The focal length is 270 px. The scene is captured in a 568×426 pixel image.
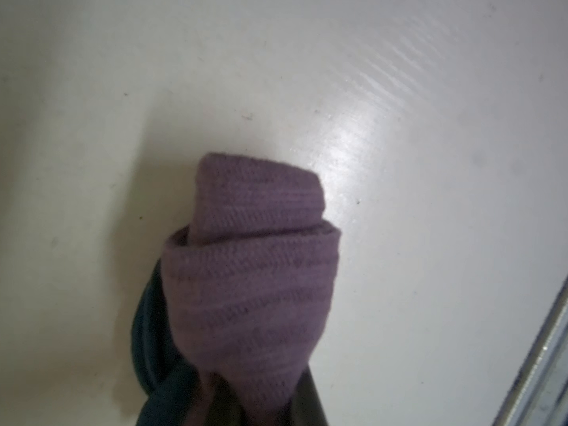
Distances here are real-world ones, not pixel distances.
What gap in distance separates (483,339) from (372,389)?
0.077m

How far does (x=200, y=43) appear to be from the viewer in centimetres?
9.2

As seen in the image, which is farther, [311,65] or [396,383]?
[396,383]

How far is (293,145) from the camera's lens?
0.109 meters

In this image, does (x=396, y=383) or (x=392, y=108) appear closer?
(x=392, y=108)

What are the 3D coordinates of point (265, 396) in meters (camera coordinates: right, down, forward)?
(-0.005, 0.041, 0.062)

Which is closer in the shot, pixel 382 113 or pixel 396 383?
pixel 382 113

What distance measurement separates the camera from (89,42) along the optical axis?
0.082 meters

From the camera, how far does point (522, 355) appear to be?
0.599 feet

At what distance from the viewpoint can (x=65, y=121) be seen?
8.3 cm

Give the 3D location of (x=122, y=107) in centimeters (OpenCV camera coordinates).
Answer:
(-5.6, -3.4, 8.8)

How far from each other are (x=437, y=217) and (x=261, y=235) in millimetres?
108

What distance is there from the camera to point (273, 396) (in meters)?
0.063

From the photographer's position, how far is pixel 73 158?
0.282 feet

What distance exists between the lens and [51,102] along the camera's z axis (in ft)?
0.267

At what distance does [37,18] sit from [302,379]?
5.00 inches

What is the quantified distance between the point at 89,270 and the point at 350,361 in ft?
0.416

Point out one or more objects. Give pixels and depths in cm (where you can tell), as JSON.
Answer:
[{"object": "purple sock roll", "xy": [248, 267]}, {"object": "soft glare", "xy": [350, 140], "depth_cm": 11.6}]
